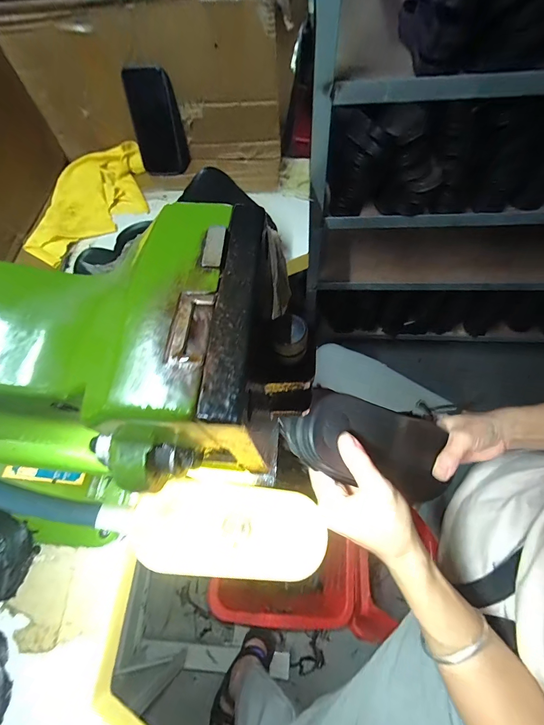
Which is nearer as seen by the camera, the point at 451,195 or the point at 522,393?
the point at 451,195

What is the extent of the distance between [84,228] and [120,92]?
0.27 meters

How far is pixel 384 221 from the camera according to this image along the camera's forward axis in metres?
0.73

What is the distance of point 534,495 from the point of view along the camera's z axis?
0.37 metres

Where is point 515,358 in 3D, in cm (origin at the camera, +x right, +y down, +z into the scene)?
(97.5, -1.4, 131.1)

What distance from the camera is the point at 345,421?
30.2 cm

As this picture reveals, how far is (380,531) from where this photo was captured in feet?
0.90

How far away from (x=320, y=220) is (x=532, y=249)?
0.59 meters

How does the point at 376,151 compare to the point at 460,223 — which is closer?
the point at 376,151

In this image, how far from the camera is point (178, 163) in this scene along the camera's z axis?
0.69m

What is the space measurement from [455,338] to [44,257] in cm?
122.0

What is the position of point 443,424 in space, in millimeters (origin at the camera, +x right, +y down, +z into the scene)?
(214, 77, 408)

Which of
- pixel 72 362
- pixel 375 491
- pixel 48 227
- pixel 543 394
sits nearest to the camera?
pixel 72 362

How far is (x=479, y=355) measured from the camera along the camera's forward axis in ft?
4.30

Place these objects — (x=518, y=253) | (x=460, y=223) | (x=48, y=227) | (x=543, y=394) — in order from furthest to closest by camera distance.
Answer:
(x=543, y=394) > (x=518, y=253) > (x=460, y=223) > (x=48, y=227)

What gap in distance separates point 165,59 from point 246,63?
15.3 centimetres

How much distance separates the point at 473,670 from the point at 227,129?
2.848 feet

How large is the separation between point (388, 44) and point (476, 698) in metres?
0.94

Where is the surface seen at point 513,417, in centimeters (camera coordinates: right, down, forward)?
(28.4, 6.4, 38.5)

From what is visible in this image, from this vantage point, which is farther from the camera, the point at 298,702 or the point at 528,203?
the point at 298,702

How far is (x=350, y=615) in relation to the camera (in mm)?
873

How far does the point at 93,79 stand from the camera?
0.62 meters

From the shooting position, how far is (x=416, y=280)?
0.99m
